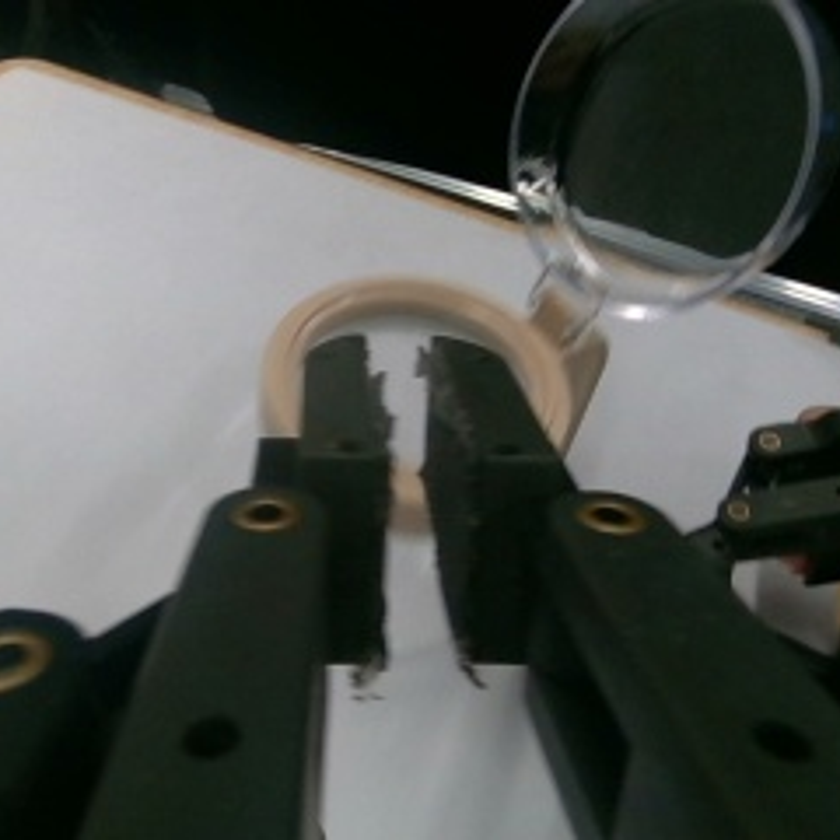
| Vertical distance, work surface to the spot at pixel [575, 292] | 4.2 inches |
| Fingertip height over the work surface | 6.1 inches |
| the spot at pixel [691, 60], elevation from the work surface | 6.4 inches |
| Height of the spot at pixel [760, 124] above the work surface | 6.3 inches |
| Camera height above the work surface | 9.1 inches |
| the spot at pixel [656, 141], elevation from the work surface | 5.7 inches |
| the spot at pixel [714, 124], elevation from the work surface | 6.1 inches |
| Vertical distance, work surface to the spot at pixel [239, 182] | 0.0 inches |
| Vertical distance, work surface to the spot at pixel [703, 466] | 0.0 inches |
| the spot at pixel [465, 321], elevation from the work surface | 3.6 inches |
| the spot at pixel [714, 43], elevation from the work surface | 6.6 inches |
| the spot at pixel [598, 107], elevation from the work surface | 5.8 inches |
